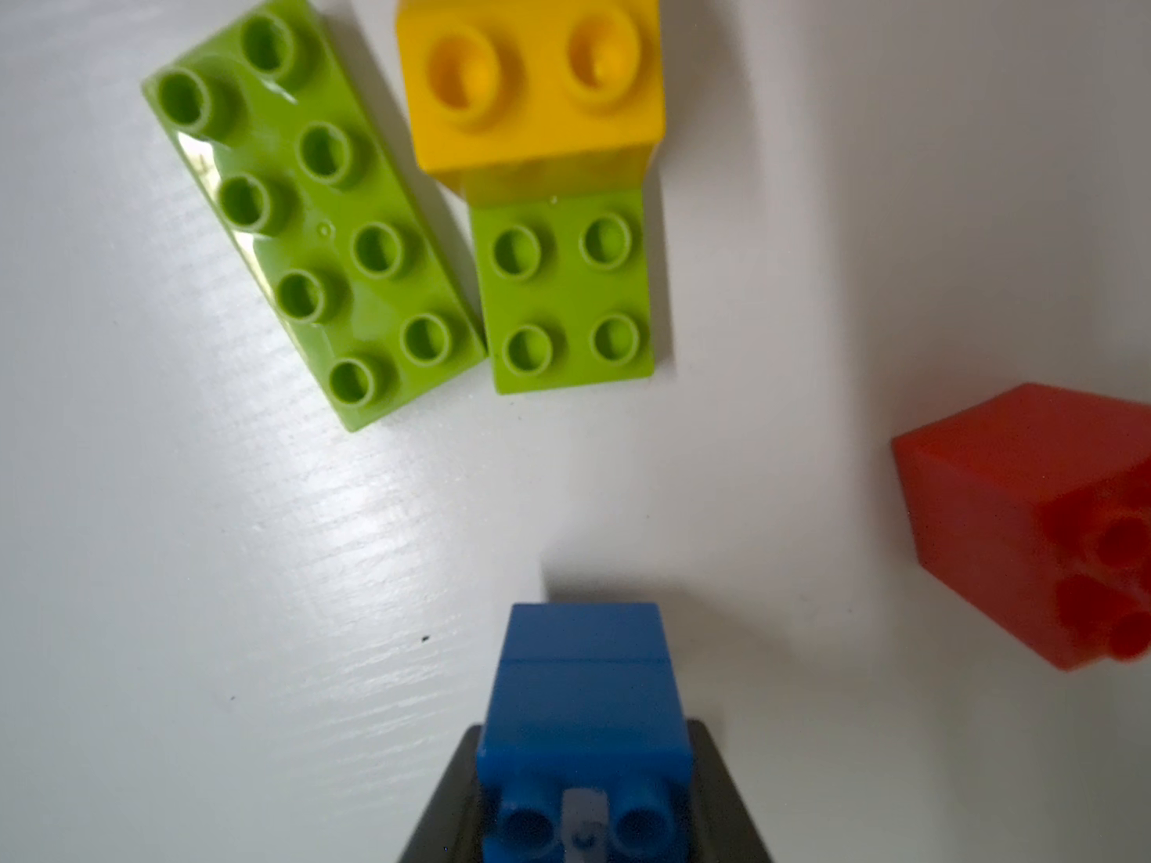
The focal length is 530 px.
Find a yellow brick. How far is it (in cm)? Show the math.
Position in the image: (532, 80)
Opposite edges: (408, 102), (663, 102)
Size in the image = 663 - 408 = 255 px
Real size: about 3.3 cm
Depth = focal length * real size / size in the image = 530 * 3.3 / 255 = 6.9 cm
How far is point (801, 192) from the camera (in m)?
0.103
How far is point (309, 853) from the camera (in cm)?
14.2
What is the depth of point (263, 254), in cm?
9.4
